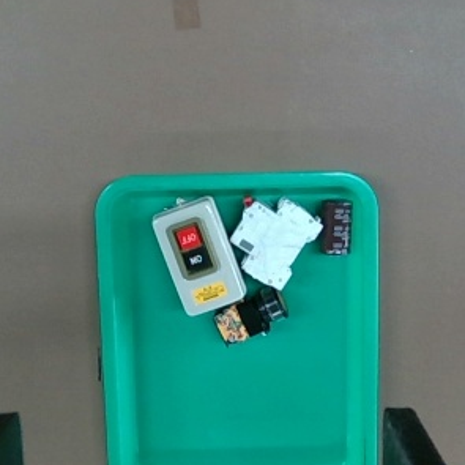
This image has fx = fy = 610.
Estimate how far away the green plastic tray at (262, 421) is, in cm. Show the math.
Physical span ~ 26.6 cm
Opposite edges: (103, 342), (377, 338)
Apparent span = sqrt((377 - 103)**2 + (342 - 338)**2) = 274 px
Distance from the camera = focal length * physical span / apparent span = 610 * 26.6 / 274 = 59.2 cm
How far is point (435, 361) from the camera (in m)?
0.618
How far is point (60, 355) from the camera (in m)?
0.614
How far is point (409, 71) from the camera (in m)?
0.582
